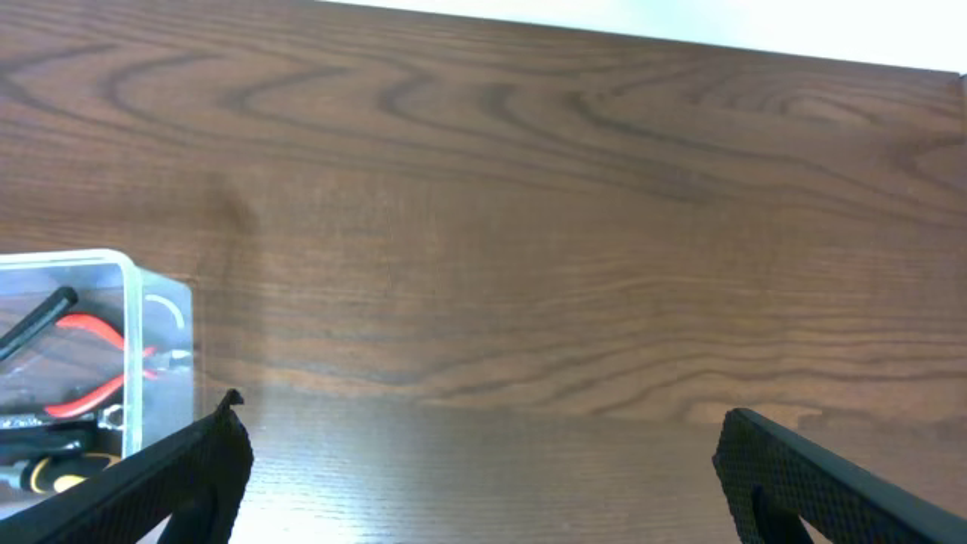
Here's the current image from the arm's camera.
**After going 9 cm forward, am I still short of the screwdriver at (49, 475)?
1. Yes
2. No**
1

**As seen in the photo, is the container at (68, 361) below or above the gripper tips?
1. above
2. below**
1

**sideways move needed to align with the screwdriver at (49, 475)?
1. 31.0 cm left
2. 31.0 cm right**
1

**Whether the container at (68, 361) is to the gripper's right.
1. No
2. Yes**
1

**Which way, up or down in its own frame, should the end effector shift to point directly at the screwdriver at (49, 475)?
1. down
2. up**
1

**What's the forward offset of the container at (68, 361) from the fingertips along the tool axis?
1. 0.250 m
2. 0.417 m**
1

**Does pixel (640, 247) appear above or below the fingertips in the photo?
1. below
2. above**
2

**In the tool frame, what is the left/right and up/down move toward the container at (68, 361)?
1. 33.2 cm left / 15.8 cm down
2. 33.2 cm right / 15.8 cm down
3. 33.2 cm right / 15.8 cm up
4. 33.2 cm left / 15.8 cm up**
1

